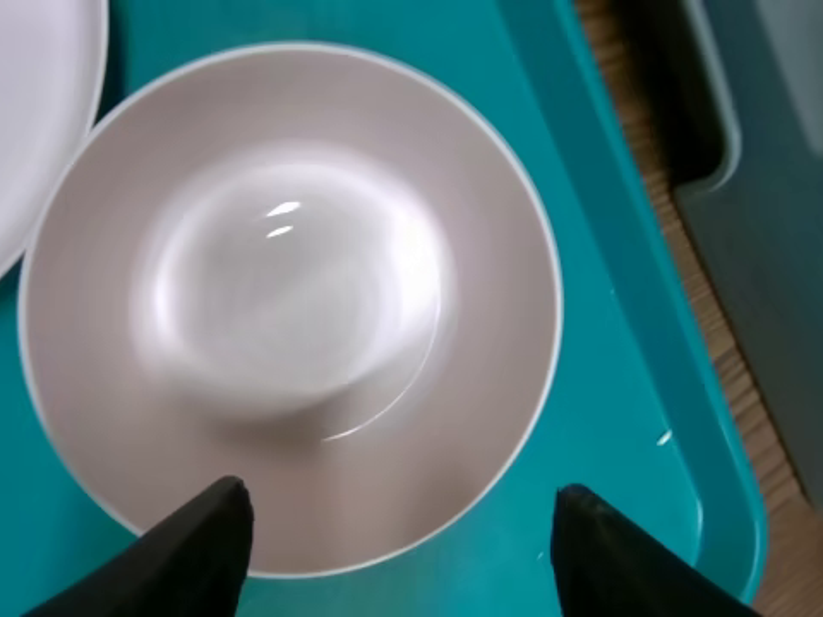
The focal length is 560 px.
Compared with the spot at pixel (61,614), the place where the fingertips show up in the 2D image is higher.
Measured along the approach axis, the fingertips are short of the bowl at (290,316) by 8.0 centimeters.
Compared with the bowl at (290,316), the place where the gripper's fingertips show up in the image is lower.
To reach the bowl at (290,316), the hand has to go left.
